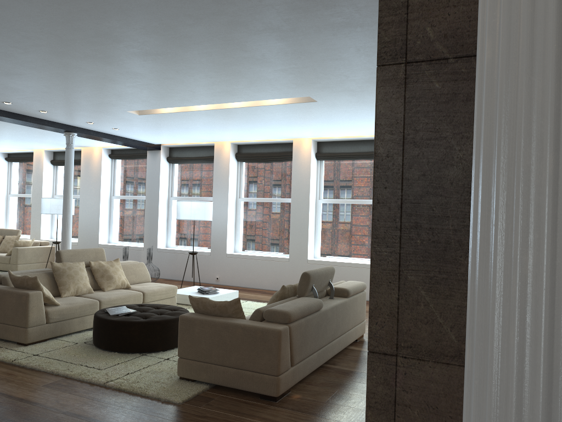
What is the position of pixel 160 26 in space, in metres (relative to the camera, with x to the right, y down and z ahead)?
(-0.98, -1.50, 3.95)

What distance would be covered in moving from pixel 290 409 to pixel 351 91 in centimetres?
365

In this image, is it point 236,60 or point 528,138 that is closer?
point 528,138

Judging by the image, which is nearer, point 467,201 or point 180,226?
point 467,201

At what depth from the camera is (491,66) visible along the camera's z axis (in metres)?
0.44

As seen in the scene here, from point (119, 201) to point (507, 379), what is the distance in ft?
40.3

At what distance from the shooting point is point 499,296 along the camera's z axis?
415 mm

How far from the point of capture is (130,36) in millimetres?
4212

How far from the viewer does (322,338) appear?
475 cm

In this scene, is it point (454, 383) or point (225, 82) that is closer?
point (454, 383)

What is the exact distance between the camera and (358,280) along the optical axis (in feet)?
29.4

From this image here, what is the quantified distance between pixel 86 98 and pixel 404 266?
603cm

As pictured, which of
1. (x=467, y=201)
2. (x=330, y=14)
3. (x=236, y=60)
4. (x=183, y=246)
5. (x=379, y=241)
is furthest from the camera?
(x=183, y=246)

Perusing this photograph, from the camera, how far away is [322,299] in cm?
535

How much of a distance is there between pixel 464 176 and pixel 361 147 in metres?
7.85

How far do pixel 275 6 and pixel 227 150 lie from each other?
6.83 metres

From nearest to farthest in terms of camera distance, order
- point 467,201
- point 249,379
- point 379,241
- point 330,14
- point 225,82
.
1. point 467,201
2. point 379,241
3. point 330,14
4. point 249,379
5. point 225,82

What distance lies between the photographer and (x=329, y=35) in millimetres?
4041

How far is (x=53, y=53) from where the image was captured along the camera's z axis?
15.5 feet

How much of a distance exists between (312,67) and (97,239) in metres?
8.63

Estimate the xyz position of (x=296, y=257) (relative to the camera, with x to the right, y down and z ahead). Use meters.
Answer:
(0.30, 0.91, 9.52)

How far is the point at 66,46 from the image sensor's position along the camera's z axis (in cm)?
454

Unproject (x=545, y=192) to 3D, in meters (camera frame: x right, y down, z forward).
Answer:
(0.21, -0.02, 0.39)
